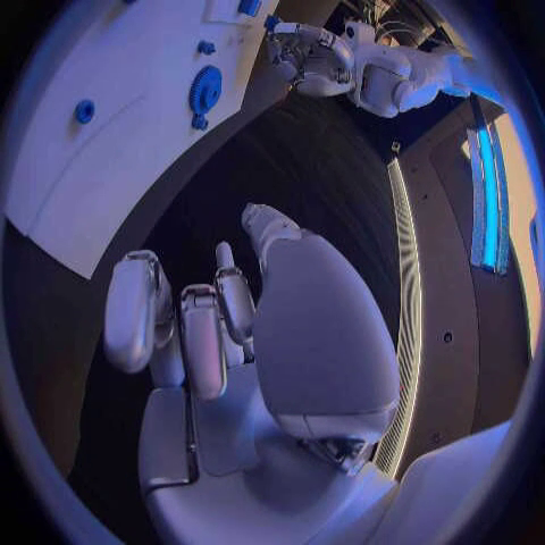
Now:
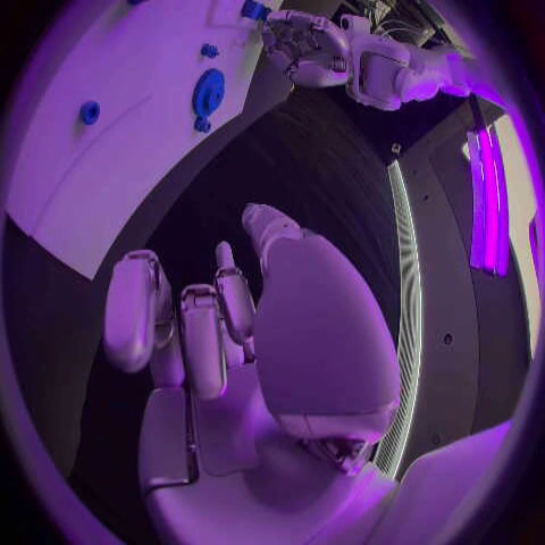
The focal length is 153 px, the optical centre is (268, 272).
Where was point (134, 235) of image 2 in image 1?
[131, 234]
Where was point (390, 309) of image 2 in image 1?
[389, 309]
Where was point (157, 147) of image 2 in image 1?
[154, 144]
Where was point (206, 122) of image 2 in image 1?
[203, 119]
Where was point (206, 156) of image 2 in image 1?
[204, 154]
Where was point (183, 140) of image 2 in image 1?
[180, 138]
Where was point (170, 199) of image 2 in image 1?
[168, 197]
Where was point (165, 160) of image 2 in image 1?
[162, 158]
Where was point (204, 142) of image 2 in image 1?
[202, 140]
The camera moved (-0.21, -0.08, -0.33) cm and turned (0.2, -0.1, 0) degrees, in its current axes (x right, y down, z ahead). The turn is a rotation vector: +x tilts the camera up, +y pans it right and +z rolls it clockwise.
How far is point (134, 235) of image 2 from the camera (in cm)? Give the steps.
Match in image 1: (131, 234)
Lens distortion: too large to triangulate
Depth by eye ≈ 19.2 cm
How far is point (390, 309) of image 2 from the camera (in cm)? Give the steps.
Match in image 1: (389, 309)
Lens distortion: too large to triangulate
Depth by eye ≈ 98.9 cm
